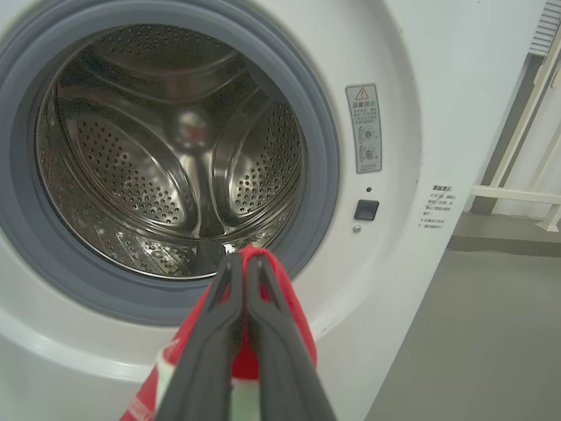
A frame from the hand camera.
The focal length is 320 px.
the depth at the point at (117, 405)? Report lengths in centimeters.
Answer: Looks like 37.4 centimeters.
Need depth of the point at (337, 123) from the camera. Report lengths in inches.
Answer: 11.3 inches or so.
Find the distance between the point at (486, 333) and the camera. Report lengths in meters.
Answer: About 0.894 meters.
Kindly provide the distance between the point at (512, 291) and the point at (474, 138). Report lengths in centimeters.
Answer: Roughly 105.6 centimeters.
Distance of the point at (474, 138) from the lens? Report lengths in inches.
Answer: About 11.8 inches.
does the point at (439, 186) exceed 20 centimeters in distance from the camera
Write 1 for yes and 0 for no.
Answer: 1
